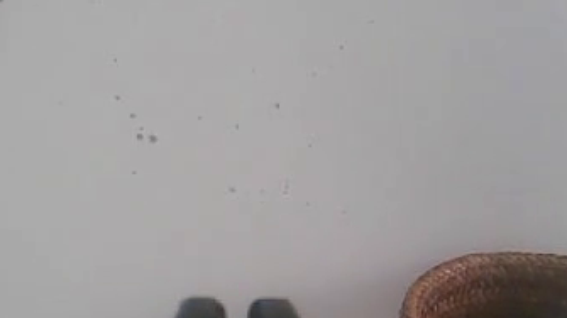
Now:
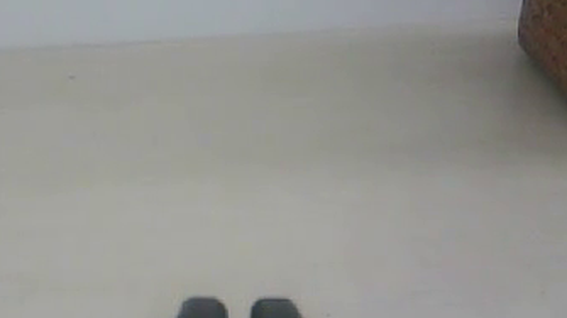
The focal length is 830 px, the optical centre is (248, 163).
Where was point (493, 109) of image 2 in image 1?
out of view
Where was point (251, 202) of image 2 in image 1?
out of view
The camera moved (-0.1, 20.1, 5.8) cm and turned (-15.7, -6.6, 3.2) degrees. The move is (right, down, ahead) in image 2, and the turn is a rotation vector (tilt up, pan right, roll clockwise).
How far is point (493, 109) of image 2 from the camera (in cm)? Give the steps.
In image 1: out of view, so can't triangulate
Depth by eye ≈ 56.1 cm
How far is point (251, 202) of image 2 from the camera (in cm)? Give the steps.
In image 1: out of view, so can't triangulate
Depth by eye ≈ 47.4 cm
